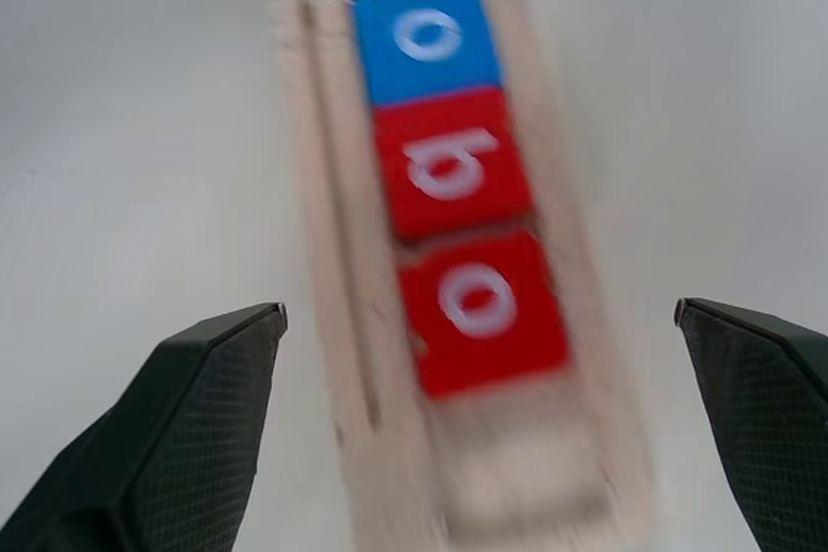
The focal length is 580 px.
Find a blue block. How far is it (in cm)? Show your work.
Location: (424, 34)
Endpoints: (360, 51), (488, 27)
Size in pixels = sqrt((488 - 360)^2 + (51 - 27)^2) = 130 px
Real size: about 2.9 cm
Distance = focal length * real size / size in pixels = 580 * 2.9 / 130 = 12.9 cm
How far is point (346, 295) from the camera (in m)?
0.112
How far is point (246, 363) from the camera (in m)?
0.084
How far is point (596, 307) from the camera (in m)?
0.114
